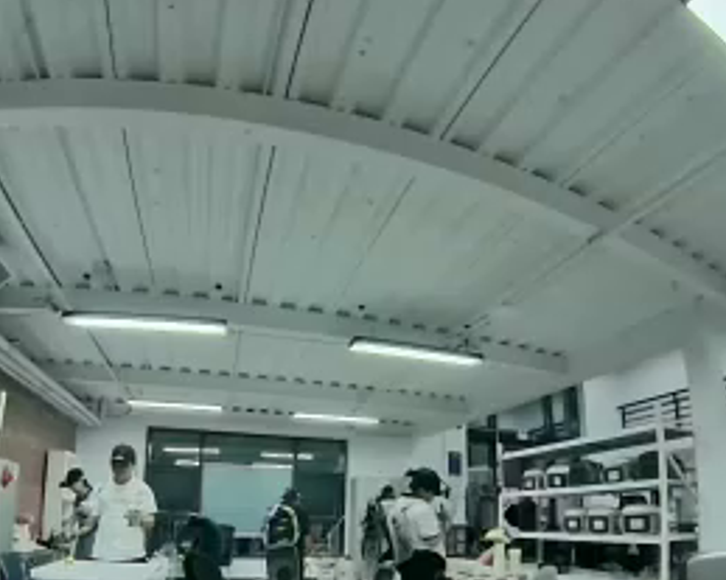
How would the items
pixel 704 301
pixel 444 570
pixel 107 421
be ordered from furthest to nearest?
pixel 107 421 → pixel 704 301 → pixel 444 570

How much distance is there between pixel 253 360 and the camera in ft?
15.245

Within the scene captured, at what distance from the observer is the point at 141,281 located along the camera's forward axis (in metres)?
3.132

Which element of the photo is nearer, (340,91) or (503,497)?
(340,91)

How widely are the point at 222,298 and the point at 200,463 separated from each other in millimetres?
2573

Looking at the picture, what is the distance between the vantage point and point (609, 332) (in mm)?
3868

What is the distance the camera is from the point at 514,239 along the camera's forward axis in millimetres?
2785

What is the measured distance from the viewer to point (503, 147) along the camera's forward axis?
7.011 ft

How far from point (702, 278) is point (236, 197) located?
3030mm

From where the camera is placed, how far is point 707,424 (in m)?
2.699

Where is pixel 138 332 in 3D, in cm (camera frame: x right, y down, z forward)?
(-217.3, 29.7, 388.9)

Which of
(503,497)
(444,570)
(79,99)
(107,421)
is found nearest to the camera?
(79,99)

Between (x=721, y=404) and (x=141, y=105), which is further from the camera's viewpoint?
(x=721, y=404)

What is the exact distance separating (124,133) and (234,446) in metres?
4.077

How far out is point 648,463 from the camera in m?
2.753

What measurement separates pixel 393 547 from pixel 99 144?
9.448 feet

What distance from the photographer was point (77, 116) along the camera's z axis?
5.255 ft

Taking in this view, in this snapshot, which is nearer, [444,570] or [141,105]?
[141,105]

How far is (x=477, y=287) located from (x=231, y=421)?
3.481 metres

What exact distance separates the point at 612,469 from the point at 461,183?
272.1 cm

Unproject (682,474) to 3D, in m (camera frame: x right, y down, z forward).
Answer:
(2.446, 1.167, 2.575)

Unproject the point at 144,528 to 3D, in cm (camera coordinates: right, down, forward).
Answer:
(-158.0, 158.1, 242.2)

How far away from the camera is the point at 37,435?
414.6cm
